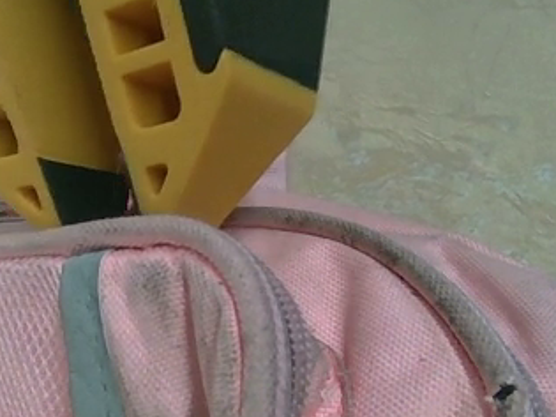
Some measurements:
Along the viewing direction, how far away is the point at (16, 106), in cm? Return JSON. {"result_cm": 12.8}
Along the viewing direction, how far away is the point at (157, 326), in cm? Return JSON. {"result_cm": 10.3}
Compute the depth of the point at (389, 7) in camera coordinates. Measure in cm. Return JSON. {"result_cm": 36.1}
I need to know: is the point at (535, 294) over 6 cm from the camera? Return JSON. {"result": true}
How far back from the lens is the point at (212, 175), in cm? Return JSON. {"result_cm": 12.0}
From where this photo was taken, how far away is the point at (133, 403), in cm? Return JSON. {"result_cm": 9.9}
